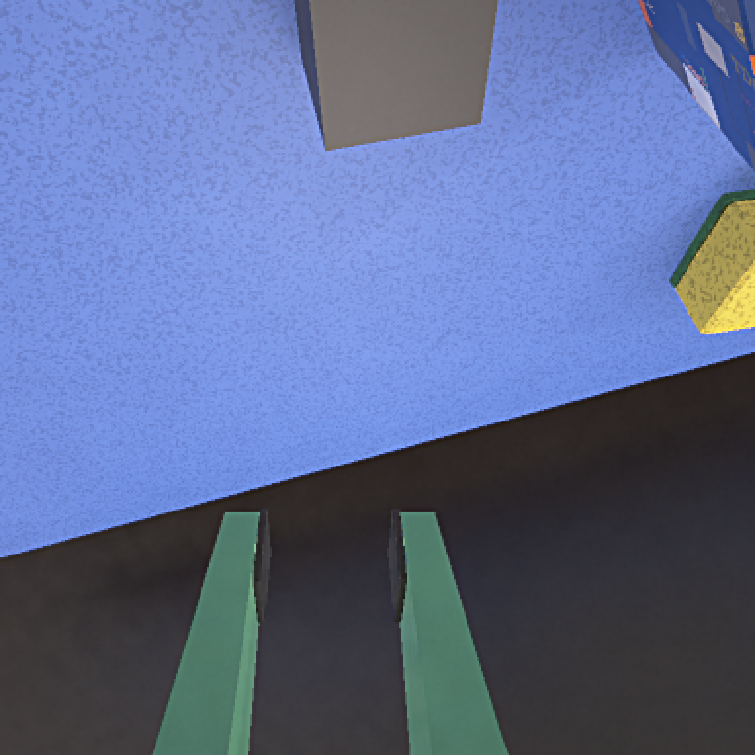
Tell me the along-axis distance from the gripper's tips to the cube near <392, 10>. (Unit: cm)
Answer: The remaining forward travel before the fingers are even with the cube near <392, 10> is 9 cm.
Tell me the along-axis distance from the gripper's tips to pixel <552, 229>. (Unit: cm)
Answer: The remaining forward travel before the fingers are even with pixel <552, 229> is 20 cm.
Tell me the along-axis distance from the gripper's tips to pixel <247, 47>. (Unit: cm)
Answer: The remaining forward travel before the fingers are even with pixel <247, 47> is 14 cm.
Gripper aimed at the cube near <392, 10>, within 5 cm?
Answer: No.
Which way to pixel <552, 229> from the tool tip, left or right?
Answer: The lateral correction needed for pixel <552, 229> is to the right.
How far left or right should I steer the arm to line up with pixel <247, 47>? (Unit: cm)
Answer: Measured sideways from the fingers, the position of pixel <247, 47> is 3 cm left.
